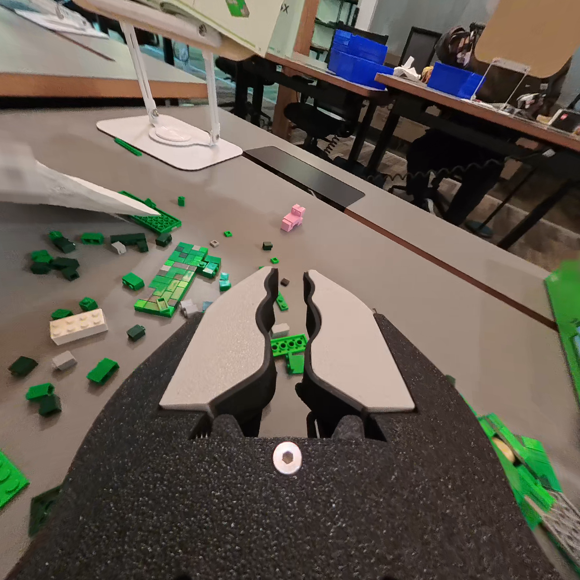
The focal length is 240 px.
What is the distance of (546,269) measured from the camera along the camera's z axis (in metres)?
2.016

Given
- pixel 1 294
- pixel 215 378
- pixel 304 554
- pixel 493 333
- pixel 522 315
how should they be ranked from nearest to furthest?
pixel 304 554
pixel 215 378
pixel 1 294
pixel 493 333
pixel 522 315

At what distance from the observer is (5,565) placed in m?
0.114

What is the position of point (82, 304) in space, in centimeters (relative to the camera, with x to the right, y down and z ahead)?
(-16.9, 1.1, 19.9)

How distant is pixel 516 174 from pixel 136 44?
3.941 meters

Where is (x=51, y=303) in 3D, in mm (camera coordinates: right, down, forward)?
(-200, 11, 204)

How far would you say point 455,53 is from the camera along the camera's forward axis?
4.154 feet

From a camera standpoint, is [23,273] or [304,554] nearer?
[304,554]

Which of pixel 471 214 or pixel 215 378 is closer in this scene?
pixel 215 378

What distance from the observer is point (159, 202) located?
0.329 meters

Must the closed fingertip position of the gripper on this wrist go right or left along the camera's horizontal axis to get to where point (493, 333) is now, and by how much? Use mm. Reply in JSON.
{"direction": "right", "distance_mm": 245}

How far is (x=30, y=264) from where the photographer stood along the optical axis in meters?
0.224

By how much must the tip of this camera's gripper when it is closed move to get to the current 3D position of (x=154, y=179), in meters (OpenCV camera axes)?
(-0.203, -0.156, 0.221)

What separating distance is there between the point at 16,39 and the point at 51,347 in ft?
2.636

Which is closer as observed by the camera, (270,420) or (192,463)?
(192,463)

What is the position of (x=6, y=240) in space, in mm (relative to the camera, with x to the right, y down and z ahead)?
(-275, -49, 236)

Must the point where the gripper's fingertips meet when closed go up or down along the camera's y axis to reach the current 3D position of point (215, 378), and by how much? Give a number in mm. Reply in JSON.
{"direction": "down", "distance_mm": 35}

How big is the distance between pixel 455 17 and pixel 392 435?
4.036 m

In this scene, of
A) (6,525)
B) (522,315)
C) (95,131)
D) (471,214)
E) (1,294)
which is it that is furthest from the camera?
(471,214)

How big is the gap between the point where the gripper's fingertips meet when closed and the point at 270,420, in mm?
113

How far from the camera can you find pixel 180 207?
0.332 meters

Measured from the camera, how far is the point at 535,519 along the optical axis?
0.419ft

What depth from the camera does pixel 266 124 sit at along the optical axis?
284.0 centimetres

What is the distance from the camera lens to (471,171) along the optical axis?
1296 mm

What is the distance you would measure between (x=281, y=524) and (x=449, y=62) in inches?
78.44

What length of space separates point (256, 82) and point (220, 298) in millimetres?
2556

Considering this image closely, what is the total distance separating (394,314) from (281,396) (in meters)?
0.164
